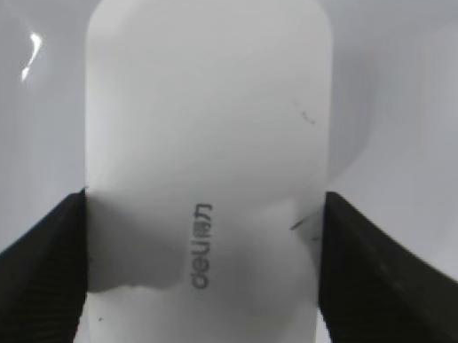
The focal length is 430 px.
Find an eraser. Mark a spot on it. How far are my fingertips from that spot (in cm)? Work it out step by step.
Where the fingertips would meet: at (201, 220), depth ≈ 12.1 cm
Eraser: at (208, 136), depth ≈ 10.4 cm
Ahead = object depth - fingertip depth = 10.4 - 12.1 = -1.7 cm
Right of the fingertips ≈ 0.2 cm
Down from the fingertips ≈ -2.4 cm
Total distance = sqrt(ahead^2 + right^2 + down^2) = sqrt((-1.7)^2 + 0.2^2 + (-2.4)^2) = 2.9 cm
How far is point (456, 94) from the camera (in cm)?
19.4
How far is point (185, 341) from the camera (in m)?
0.112
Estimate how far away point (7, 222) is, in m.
0.229
